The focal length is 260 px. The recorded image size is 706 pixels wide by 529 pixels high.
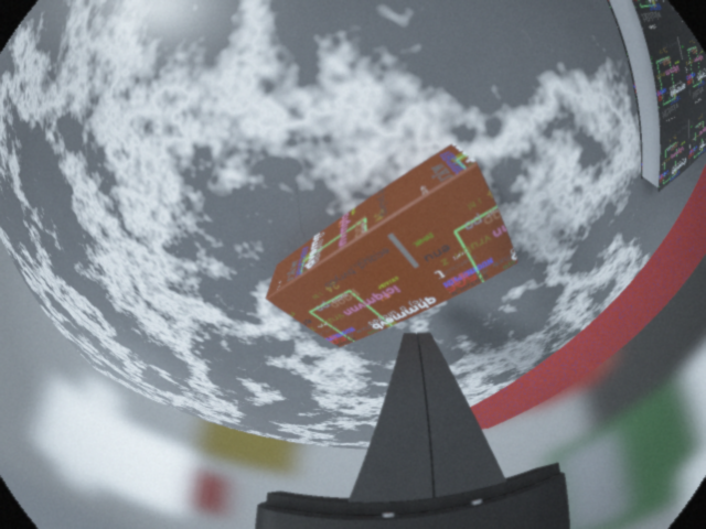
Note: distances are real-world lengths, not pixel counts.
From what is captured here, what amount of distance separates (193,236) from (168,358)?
25.4 centimetres

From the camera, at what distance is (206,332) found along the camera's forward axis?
0.694 ft

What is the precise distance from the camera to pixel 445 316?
0.599ft

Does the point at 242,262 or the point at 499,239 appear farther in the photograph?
the point at 242,262

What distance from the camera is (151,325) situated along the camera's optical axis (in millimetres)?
217

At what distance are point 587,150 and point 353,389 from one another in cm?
31.6

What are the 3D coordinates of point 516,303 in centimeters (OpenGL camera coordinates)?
(13.0, -3.1, -17.3)

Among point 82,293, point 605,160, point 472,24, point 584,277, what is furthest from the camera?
point 82,293

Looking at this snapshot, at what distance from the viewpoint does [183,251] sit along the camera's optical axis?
146mm

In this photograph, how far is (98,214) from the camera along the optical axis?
0.123m

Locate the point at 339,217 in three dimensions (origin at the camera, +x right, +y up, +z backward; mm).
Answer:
(-7, 24, -129)

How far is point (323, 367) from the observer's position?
24.2 cm

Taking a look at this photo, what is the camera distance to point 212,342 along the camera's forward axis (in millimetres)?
224

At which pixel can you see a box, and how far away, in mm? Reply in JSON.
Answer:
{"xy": [397, 252], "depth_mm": 107}

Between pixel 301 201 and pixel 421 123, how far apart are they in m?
0.068

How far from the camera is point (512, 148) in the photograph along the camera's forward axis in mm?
98

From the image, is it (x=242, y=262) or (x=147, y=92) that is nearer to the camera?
(x=147, y=92)

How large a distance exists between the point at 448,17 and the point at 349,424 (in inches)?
20.95
